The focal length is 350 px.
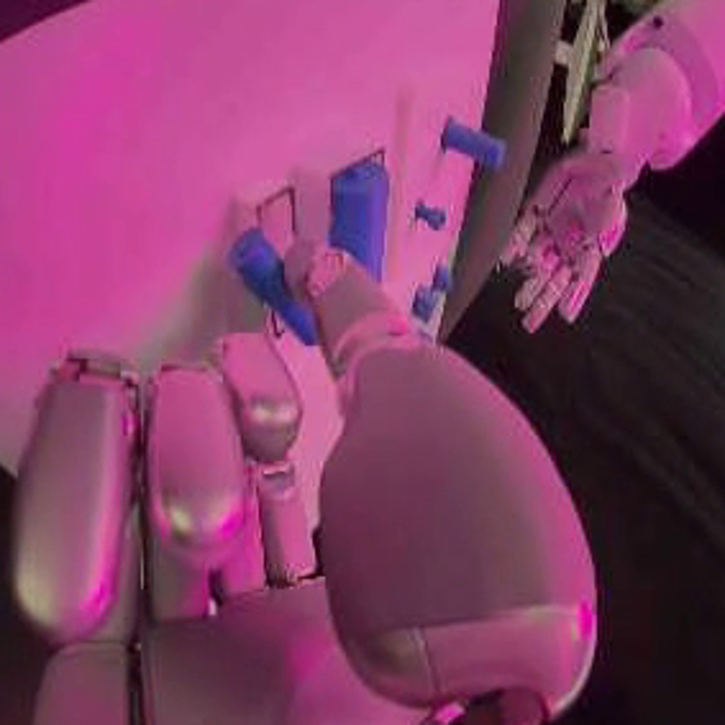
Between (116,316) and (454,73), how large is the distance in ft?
0.822

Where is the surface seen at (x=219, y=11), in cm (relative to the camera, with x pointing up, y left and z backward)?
(9.3, 4.3, -8.6)

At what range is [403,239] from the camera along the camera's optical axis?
0.248 m

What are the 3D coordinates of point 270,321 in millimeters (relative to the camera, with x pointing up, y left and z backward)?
(16, 43, -160)

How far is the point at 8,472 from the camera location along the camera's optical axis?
0.077 metres

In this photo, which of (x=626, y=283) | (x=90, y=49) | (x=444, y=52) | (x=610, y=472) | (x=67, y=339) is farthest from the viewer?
(x=626, y=283)

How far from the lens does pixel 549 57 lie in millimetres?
467

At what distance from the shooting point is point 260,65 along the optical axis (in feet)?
0.351

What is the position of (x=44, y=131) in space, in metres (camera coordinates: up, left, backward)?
(0.051, 0.081, -0.059)

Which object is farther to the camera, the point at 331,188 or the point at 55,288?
the point at 331,188

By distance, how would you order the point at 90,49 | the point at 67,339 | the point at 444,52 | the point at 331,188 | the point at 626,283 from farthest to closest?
1. the point at 626,283
2. the point at 444,52
3. the point at 331,188
4. the point at 67,339
5. the point at 90,49

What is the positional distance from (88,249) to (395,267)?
207 millimetres

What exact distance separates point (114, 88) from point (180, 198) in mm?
38

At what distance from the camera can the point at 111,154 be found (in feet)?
0.256

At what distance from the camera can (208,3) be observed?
0.269ft

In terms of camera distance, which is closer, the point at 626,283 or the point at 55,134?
the point at 55,134

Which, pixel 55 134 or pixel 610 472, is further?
pixel 610 472

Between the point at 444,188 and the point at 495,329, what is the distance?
84.5cm

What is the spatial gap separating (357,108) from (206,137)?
85mm

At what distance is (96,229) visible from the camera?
82mm

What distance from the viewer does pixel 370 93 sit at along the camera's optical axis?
0.160m

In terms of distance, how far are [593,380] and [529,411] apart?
1.014 ft

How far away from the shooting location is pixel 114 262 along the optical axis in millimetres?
91
